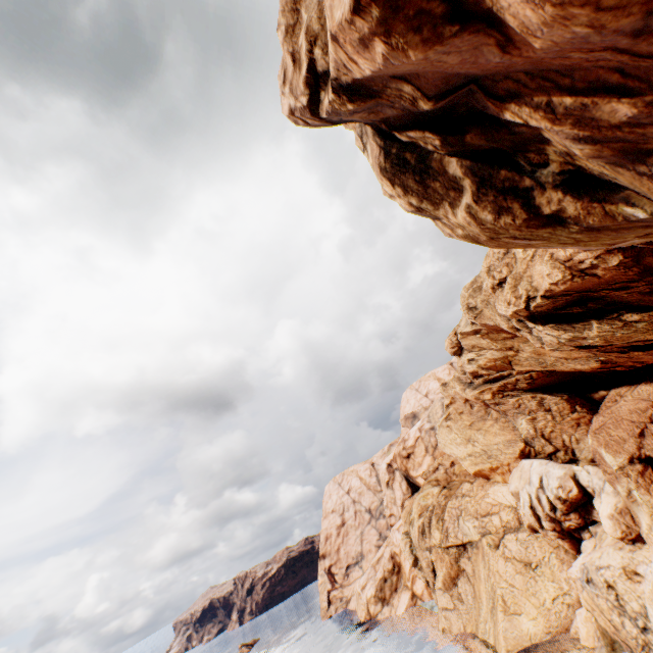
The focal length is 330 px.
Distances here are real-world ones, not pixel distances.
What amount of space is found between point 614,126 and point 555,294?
2030 cm

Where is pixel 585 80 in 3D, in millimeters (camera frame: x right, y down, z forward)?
(3091, -2945, 3902)

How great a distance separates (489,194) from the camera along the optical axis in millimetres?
7430

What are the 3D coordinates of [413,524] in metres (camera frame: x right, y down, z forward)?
(14.75, 33.54, 55.19)

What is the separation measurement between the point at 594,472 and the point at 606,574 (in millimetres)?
8364

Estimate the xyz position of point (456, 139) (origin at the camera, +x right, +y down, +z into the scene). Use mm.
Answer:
(2657, -3824, 6668)

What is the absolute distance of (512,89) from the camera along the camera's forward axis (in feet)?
15.3

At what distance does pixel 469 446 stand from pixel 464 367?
1472 cm

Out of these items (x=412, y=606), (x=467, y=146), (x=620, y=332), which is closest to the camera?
(x=467, y=146)

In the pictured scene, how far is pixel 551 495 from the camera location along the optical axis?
3591 cm

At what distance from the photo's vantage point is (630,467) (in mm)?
26859

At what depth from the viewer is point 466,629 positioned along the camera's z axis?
41.6 metres

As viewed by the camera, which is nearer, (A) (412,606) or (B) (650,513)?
(B) (650,513)

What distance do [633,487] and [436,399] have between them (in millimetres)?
51557

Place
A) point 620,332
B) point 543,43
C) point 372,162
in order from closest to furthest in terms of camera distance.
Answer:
point 543,43
point 372,162
point 620,332

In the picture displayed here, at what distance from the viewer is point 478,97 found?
5.30 meters

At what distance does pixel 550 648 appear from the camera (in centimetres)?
3197

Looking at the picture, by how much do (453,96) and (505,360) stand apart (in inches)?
1566

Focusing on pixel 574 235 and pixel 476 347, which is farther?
pixel 476 347

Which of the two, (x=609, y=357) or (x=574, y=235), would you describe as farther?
(x=609, y=357)

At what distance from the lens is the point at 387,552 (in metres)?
68.1

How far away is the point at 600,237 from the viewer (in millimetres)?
7059

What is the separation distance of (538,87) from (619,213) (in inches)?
132
